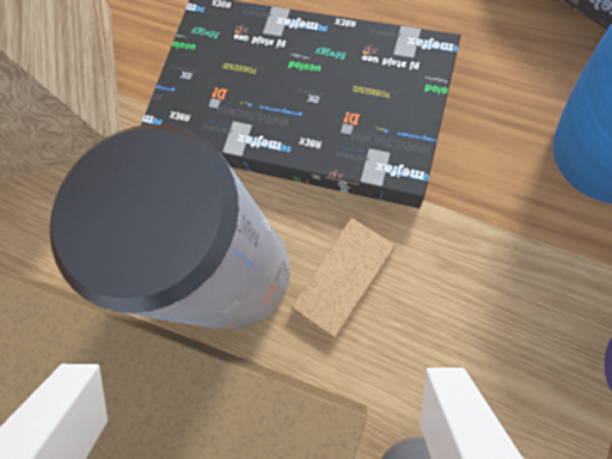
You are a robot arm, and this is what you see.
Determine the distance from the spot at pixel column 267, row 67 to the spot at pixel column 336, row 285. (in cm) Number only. 13.6
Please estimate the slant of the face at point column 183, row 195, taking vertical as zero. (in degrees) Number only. 90
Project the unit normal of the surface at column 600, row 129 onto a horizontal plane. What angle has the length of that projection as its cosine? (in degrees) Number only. 5
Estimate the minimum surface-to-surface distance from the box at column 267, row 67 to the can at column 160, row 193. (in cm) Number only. 2.9
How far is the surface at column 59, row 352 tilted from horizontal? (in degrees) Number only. 0
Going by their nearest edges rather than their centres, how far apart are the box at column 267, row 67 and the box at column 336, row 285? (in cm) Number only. 1.7
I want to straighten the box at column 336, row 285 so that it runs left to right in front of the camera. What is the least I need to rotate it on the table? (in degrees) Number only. 55
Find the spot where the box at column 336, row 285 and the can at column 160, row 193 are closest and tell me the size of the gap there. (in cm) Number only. 0.7
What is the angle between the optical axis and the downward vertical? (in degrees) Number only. 17
